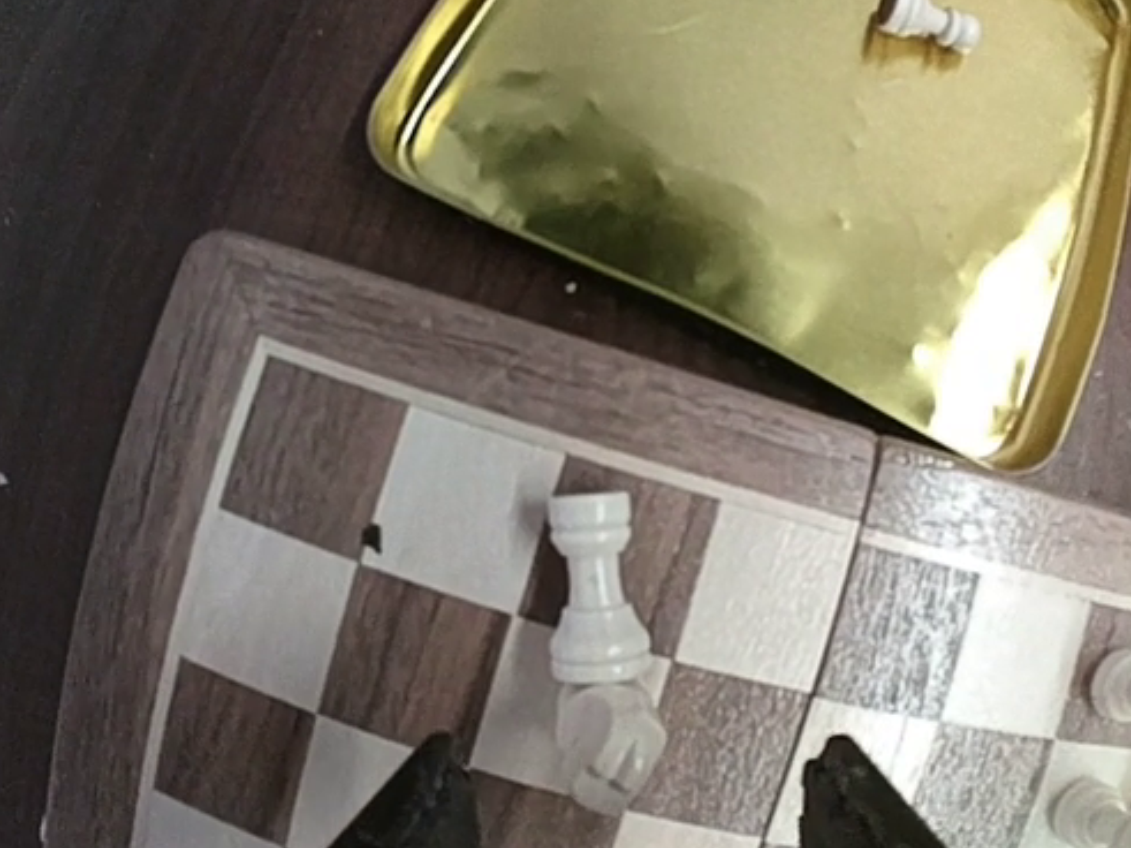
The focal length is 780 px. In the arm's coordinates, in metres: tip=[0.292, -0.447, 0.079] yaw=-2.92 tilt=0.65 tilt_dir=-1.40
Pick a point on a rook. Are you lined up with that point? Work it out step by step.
Rook: at (595, 593)
Spot straight below the gripper: (634, 737)
Error right in the picture ≈ -0.007 m
Error up in the picture ≈ 0.023 m
Picture right, in the arm's axes = (cos(yaw), sin(yaw)) = (cos(-2.92), sin(-2.92)) = (-0.976, -0.220)
Picture up, in the arm's axes = (-sin(yaw), cos(yaw)) = (0.220, -0.976)
Move = error right * picture right + error up * picture up = -0.007 * (-0.976, -0.220) + 0.023 * (0.220, -0.976) = (0.012, -0.021) m
Goal = tip + move = (0.292, -0.447) + (0.012, -0.021) = (0.304, -0.468) m
Distance to move = sqrt(0.012^2 + (-0.021)^2) = 0.024 m
Lined up (within 0.02 m)? 0.024 >= 0.02, so no
